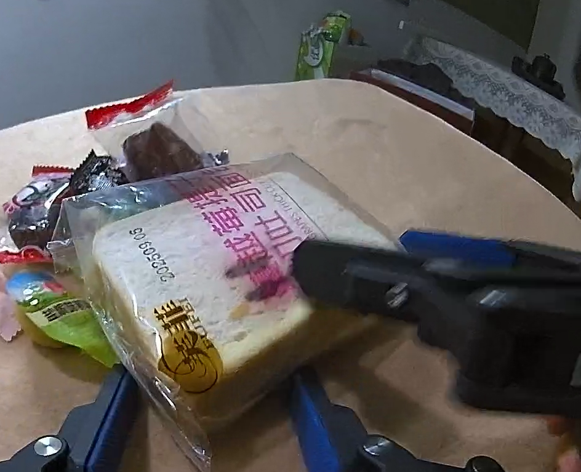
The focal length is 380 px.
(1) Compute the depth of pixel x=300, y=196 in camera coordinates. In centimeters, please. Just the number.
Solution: 15
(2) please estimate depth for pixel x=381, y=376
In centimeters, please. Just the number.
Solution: 14
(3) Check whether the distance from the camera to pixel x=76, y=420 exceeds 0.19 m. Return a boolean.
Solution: false
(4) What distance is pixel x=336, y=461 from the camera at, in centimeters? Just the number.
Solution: 7
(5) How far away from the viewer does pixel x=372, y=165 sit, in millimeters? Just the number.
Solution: 291
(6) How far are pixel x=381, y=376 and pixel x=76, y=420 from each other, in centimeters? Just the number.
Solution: 11
